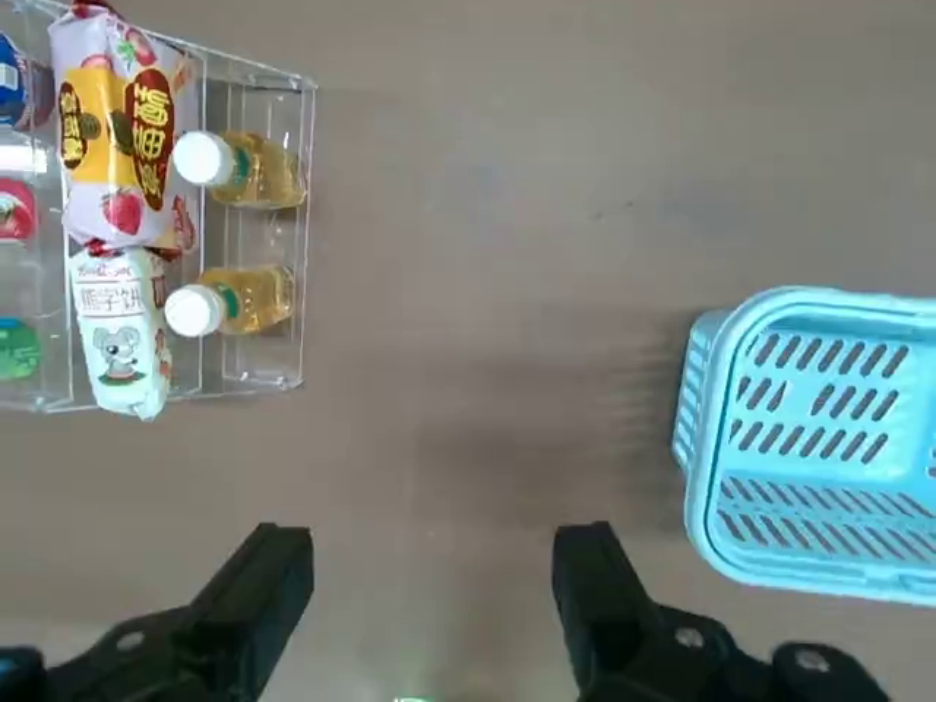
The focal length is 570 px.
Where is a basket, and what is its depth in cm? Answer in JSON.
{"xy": [819, 439], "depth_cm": 60.1}
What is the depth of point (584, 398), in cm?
60.8
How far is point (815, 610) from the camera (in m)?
0.638
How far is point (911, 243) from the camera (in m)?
0.560
